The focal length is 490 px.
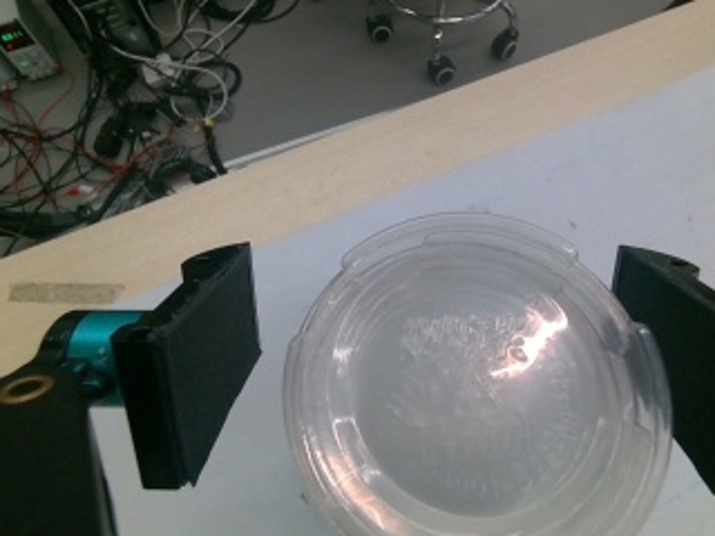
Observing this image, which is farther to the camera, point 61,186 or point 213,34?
point 213,34

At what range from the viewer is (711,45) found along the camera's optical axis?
1.179 feet

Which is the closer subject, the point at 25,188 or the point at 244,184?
the point at 244,184

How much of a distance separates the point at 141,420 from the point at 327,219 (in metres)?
0.223

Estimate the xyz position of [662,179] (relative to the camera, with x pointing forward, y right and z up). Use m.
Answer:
(0.286, 0.188, 0.054)

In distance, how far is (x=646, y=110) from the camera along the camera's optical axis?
309 millimetres

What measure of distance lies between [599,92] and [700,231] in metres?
0.133

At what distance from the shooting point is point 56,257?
1.023ft

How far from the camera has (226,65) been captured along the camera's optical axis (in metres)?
1.252

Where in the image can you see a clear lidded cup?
[481,374]

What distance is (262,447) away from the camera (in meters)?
0.237

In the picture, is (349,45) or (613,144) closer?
(613,144)

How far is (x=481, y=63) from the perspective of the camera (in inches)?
47.65

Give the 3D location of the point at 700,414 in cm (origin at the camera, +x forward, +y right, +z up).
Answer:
(7.6, 5.7, -2.4)

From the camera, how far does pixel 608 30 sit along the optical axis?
4.082ft

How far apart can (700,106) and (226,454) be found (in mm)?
360

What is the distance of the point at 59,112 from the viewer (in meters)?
1.220

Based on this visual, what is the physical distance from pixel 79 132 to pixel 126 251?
3.478 feet
